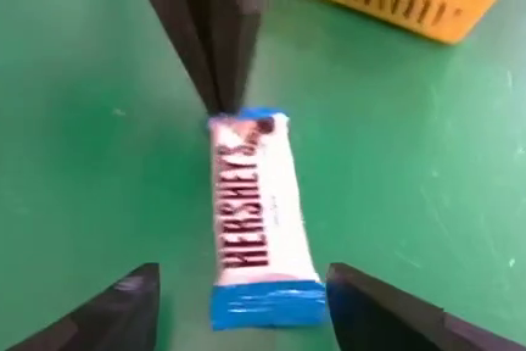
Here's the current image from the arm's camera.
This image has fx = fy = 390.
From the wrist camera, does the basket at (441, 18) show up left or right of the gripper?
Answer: Should be right.
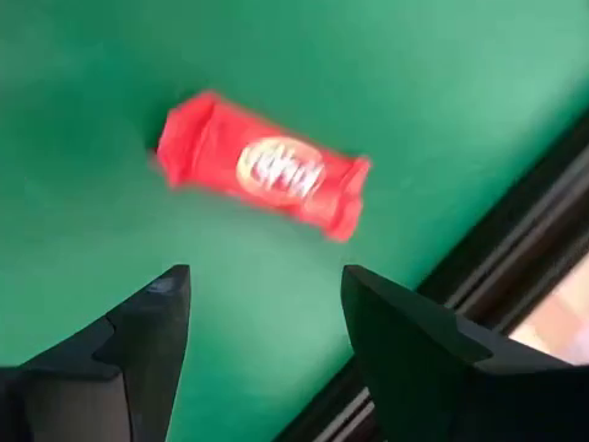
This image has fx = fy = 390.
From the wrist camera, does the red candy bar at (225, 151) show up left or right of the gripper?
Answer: Should be left.
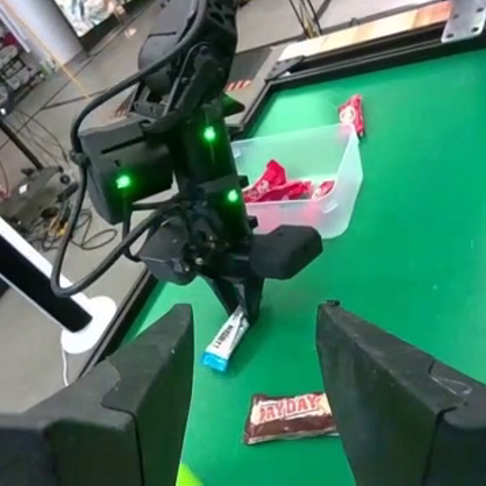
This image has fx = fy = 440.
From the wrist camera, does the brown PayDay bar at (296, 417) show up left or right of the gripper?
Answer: Should be right.
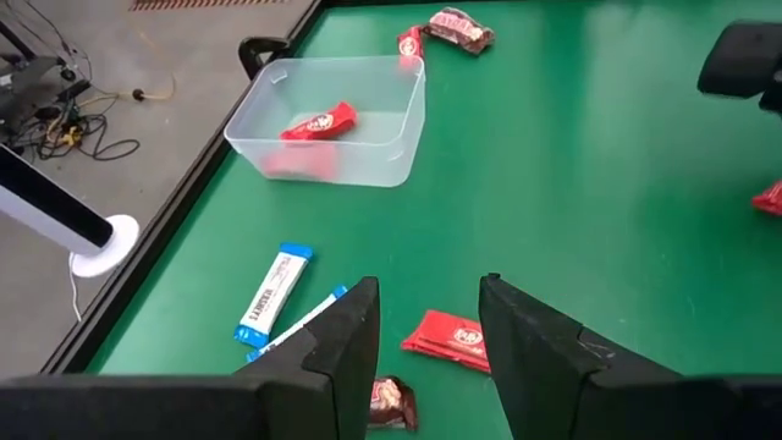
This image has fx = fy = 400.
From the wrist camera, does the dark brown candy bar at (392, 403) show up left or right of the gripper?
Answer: Should be left.
